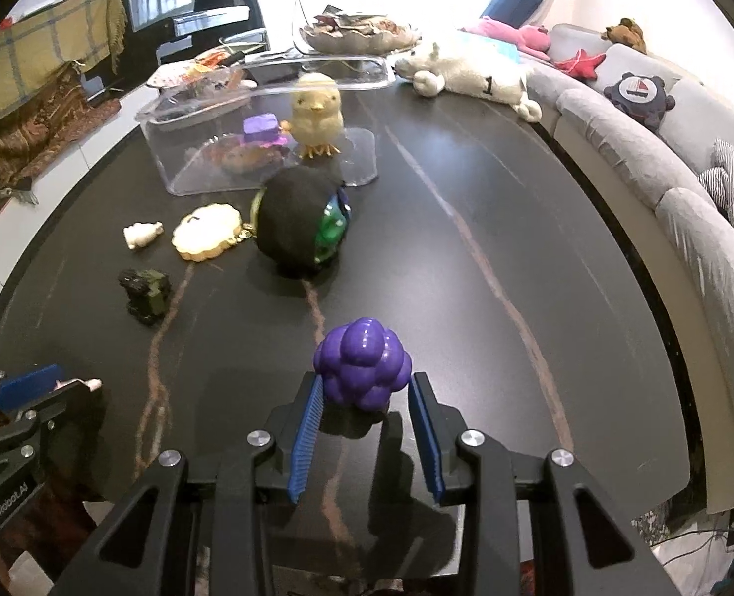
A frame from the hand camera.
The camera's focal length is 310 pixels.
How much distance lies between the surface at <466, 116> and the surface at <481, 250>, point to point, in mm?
I get 309mm.
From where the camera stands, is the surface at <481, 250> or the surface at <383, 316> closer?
the surface at <383, 316>
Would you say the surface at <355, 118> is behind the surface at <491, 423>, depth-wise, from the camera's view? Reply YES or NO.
YES
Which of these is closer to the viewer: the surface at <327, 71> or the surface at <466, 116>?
the surface at <327, 71>
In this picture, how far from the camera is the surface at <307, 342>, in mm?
I'd say 165mm.
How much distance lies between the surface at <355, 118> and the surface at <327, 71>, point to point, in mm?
About 140mm, straight-line.
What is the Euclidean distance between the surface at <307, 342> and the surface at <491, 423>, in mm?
Best guess: 109mm.
